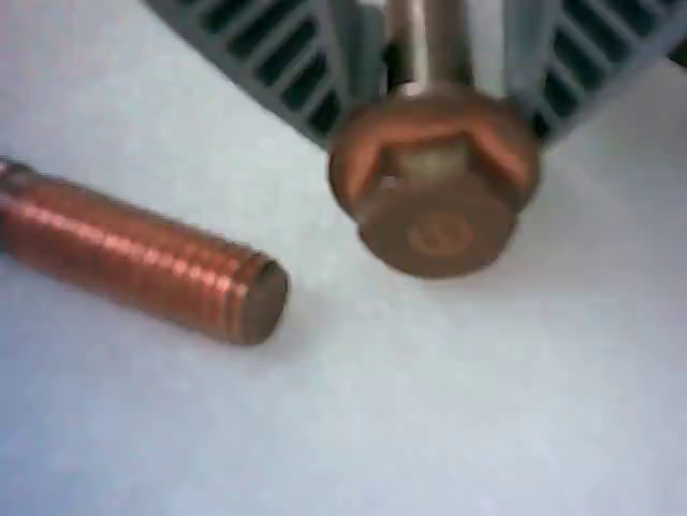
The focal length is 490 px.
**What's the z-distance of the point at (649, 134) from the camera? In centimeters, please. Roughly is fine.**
12 cm

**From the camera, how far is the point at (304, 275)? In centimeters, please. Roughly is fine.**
13 cm

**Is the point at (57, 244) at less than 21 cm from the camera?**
yes

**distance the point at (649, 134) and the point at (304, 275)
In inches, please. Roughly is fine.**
4 in

